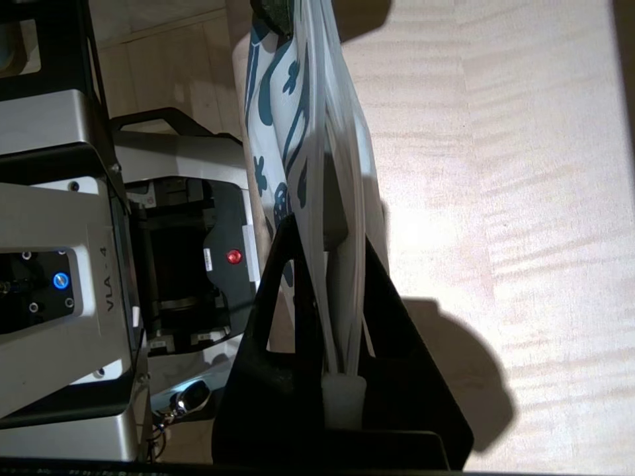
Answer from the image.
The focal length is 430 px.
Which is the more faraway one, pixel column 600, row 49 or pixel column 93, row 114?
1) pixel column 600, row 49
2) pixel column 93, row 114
2)
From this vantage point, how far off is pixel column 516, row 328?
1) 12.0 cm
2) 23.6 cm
2)
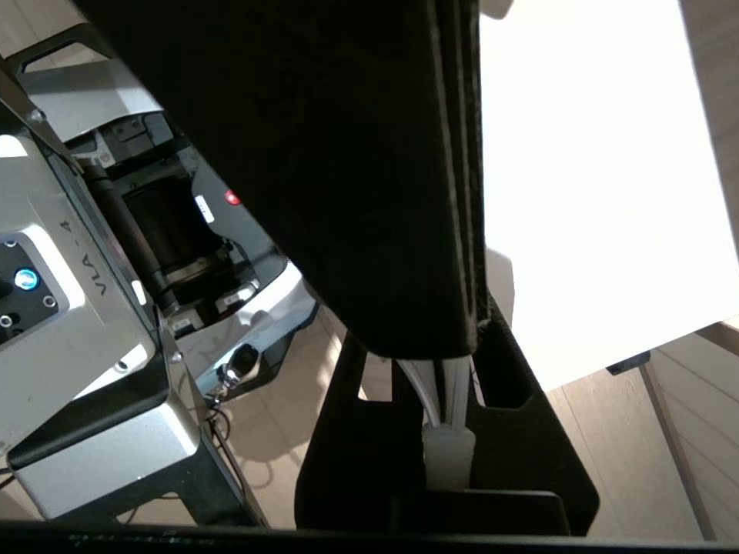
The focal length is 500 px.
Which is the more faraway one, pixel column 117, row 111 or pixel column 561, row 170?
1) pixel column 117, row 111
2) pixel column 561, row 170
1)
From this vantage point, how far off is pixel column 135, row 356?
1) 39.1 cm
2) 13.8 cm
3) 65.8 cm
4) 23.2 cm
1)
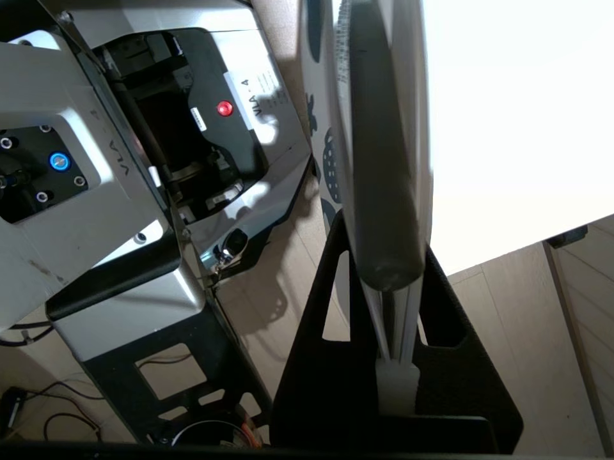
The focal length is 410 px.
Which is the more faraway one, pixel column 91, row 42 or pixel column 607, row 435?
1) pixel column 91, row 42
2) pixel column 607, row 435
2)
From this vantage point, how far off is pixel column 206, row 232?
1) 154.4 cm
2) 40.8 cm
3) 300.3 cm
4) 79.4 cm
4)
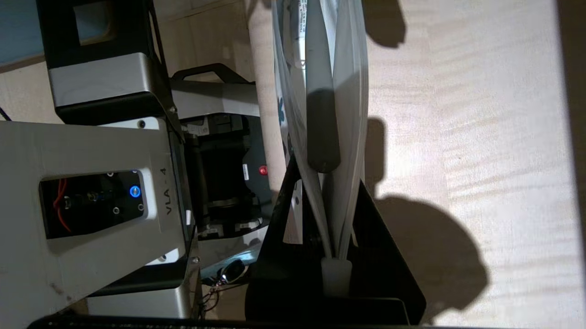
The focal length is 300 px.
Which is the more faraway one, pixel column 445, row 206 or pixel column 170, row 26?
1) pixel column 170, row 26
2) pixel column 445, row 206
1)
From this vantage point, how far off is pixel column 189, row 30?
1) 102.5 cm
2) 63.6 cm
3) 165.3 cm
1)
